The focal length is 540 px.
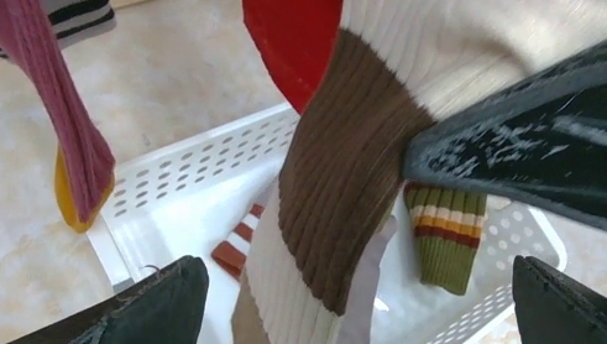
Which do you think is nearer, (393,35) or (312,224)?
(393,35)

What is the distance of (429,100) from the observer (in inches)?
4.77

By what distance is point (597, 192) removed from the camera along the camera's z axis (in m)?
0.126

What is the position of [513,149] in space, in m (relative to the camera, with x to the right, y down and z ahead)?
(0.048, -0.005, 0.119)

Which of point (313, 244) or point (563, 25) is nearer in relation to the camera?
point (563, 25)

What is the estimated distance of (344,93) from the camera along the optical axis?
13.9 cm

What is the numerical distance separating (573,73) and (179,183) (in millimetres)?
310

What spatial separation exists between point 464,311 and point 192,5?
357 mm

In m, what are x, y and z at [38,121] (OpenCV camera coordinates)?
(-0.190, -0.036, 0.409)

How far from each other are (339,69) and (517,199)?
0.056 meters

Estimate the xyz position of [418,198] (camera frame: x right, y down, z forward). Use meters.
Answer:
(0.100, 0.023, 0.454)

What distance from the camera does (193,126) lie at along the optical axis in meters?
0.443

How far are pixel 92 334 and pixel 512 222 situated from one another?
1.273 feet

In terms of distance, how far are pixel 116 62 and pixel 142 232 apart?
0.479 feet

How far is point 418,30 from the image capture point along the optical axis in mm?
123

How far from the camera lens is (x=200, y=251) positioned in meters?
0.397

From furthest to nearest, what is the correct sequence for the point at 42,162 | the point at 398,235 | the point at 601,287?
the point at 601,287 → the point at 398,235 → the point at 42,162

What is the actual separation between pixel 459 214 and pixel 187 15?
0.961 feet

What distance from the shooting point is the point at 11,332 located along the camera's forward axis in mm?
347

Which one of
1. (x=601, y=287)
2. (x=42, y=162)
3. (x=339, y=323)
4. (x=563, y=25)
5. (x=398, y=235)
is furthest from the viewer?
(x=601, y=287)

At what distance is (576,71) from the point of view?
10.4cm

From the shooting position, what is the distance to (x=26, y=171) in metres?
0.391

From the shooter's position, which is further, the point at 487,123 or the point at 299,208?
the point at 299,208
